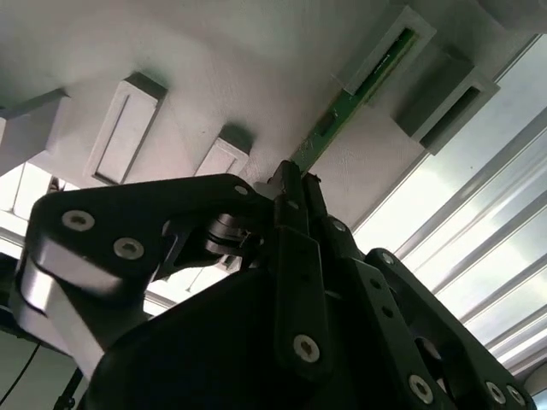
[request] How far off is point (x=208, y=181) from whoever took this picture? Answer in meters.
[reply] 0.112 meters
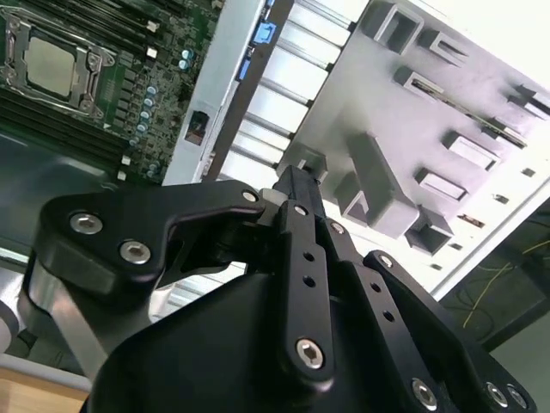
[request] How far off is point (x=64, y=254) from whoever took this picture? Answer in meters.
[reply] 0.068 meters
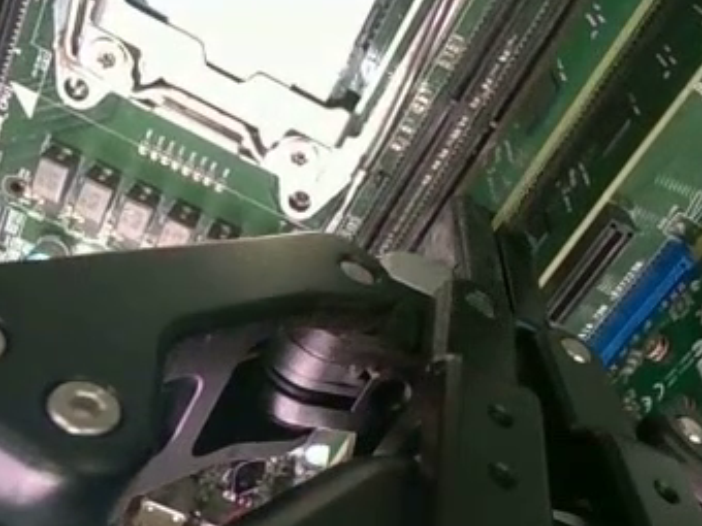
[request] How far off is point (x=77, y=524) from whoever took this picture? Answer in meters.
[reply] 0.072 meters
